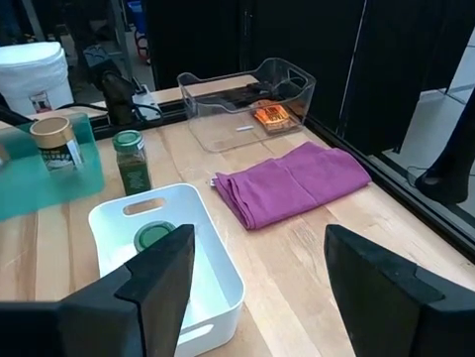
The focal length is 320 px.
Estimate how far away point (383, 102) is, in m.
1.783
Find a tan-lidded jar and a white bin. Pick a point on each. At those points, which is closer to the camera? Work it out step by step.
Tan-lidded jar: pixel (51, 130), depth ≈ 48.5 cm
White bin: pixel (27, 74), depth ≈ 173.5 cm
Compare the depths: 48.5 < 173.5
Closer to the camera: tan-lidded jar
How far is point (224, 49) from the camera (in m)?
1.429
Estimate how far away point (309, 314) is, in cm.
37.3
